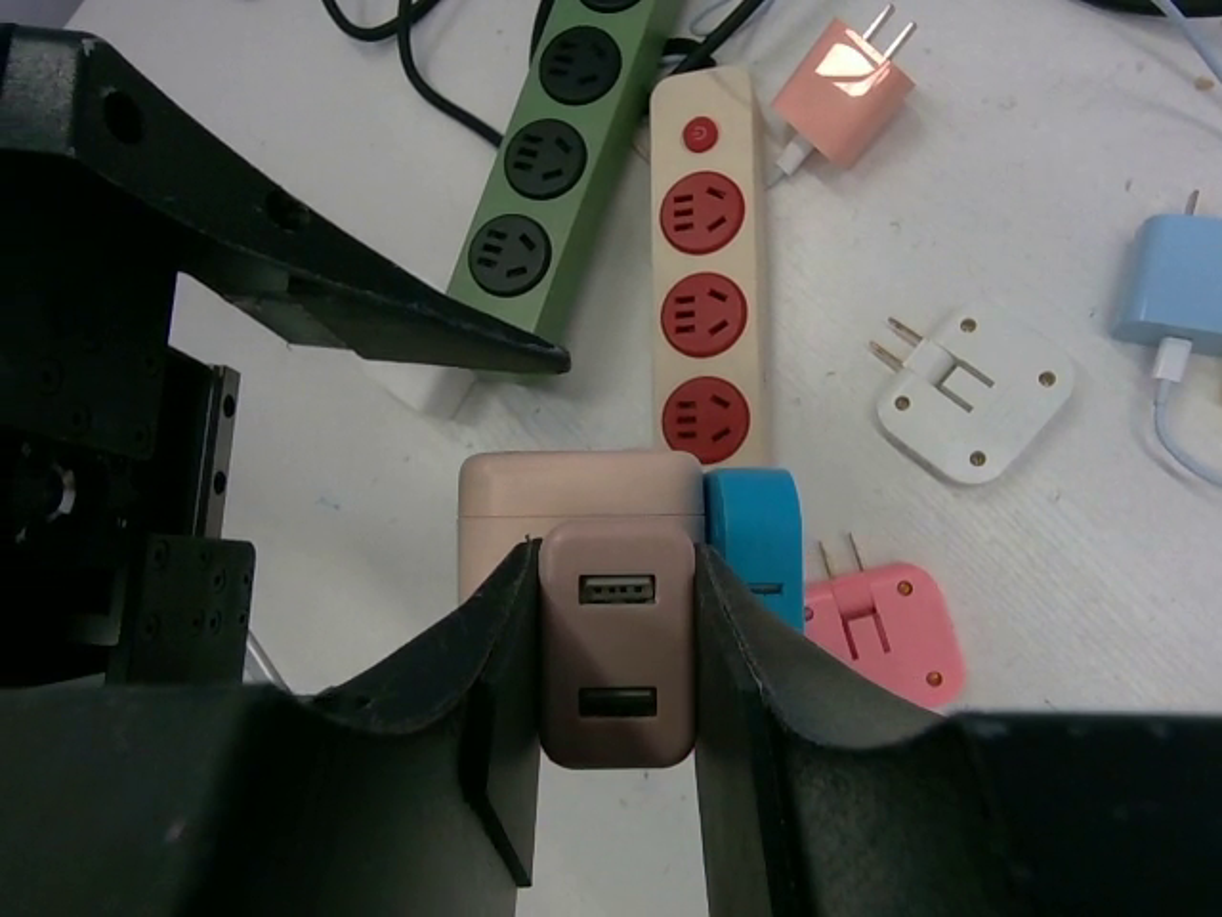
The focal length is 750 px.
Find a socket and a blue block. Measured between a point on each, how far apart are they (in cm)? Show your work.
Socket: at (707, 304), depth ≈ 31.2 cm
Blue block: at (1173, 291), depth ≈ 26.6 cm
Offset across the image ≈ 16.3 cm
Depth offset = 31.2 − 26.6 = 4.6 cm
Total distance = √(offset across the image² + depth offset²) = √(16.3² + 4.6²) = 16.9 cm
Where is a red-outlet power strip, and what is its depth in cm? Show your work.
Position in the image: (711, 402)
Edge pixels: (653, 269), (762, 265)
Apparent span = √((762 − 653)² + (269 − 265)²) = 109 px
Actual span ≈ 4.6 cm
Depth = focal length × actual span / apparent span = 750 × 4.6 / 109 = 31.7 cm
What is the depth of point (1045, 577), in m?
0.29
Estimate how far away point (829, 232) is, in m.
0.33
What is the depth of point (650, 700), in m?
0.12
